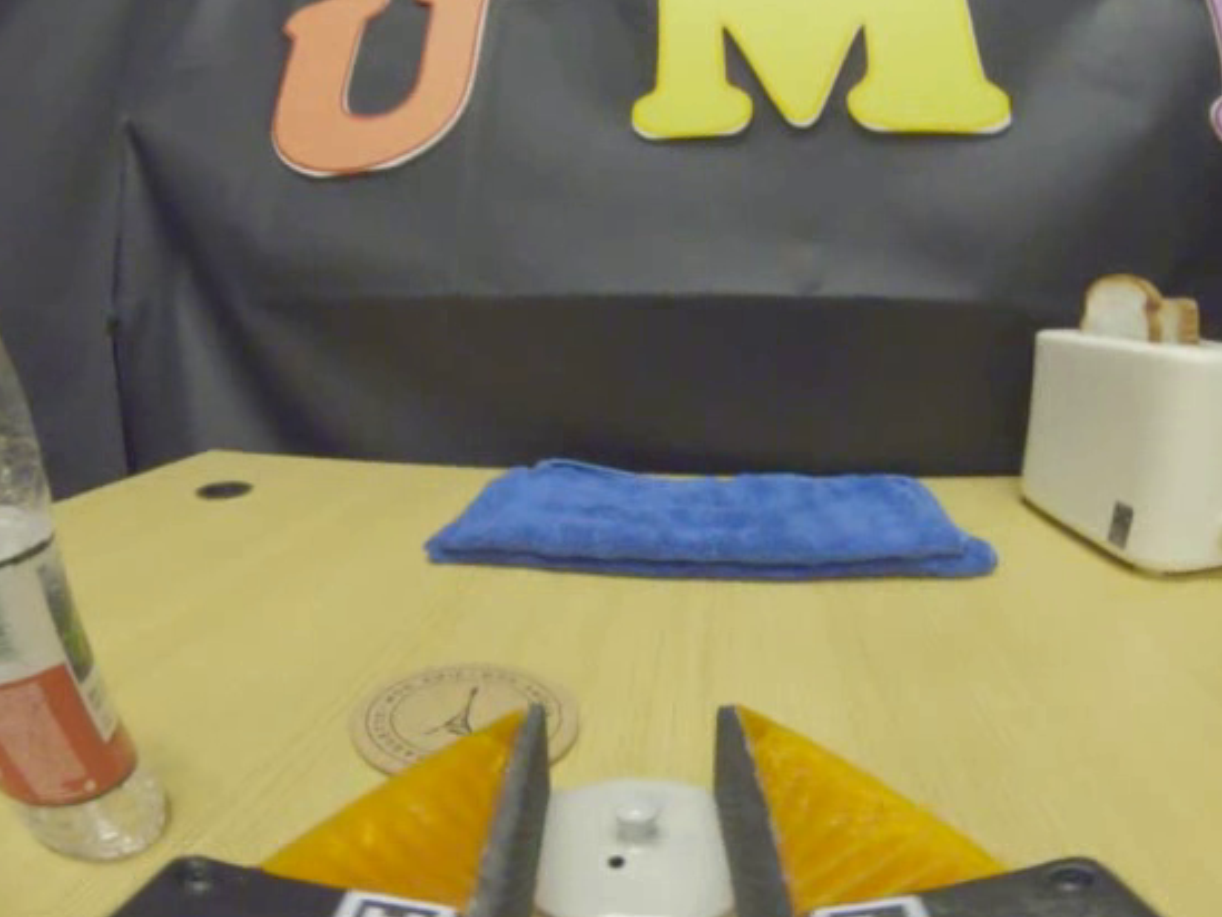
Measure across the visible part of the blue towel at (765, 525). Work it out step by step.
Real size: about 33.2 cm
Endpoints: (463, 512), (968, 534)
Size in the image = sqrt((968 - 463)^2 + (534 - 512)^2) = 505 px
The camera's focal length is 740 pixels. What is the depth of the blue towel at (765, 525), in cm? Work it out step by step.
Depth = focal length * real size / size in the image = 740 * 33.2 / 505 = 48.6 cm
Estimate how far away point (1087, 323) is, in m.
0.486
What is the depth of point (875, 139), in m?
0.549
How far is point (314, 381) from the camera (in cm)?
77.4
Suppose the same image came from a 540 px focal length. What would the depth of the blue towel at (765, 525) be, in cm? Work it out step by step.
Depth = focal length * real size / size in the image = 540 * 33.2 / 505 = 35.5 cm
